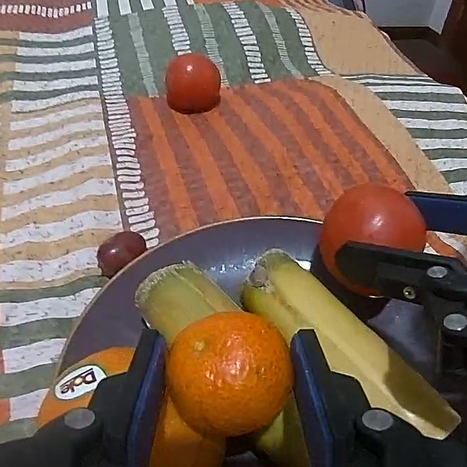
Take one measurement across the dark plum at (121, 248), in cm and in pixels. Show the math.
Real size ≈ 2.7 cm
Edge pixels: (98, 267), (139, 235)
Size in pixels = √((139 − 98)² + (267 − 235)²) = 52 px
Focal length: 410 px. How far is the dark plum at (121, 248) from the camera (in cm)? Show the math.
Distance = focal length × real size / size in pixels = 410 × 2.7 / 52 = 21.3 cm
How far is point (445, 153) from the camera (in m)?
0.297
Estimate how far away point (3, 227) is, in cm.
21.6
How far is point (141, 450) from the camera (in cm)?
7.5
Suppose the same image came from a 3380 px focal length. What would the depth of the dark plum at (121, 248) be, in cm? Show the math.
Distance = focal length × real size / size in pixels = 3380 × 2.7 / 52 = 175.5 cm
